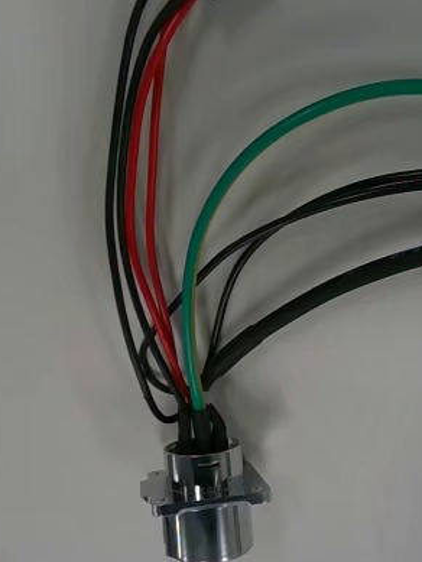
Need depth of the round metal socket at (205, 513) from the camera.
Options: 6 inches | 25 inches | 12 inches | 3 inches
6 inches
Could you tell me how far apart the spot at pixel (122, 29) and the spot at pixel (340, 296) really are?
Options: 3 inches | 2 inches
3 inches
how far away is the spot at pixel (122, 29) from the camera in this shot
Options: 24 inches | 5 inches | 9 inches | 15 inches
5 inches
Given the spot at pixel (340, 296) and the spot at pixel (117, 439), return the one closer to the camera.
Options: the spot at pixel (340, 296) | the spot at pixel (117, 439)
the spot at pixel (340, 296)
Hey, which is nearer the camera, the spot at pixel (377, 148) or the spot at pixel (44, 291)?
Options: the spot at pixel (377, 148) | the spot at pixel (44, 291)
the spot at pixel (377, 148)
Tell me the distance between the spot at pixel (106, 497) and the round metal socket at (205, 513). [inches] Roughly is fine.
2 inches.
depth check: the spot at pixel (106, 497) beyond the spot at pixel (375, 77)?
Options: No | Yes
Yes
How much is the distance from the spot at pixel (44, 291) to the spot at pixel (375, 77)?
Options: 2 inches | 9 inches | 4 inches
4 inches
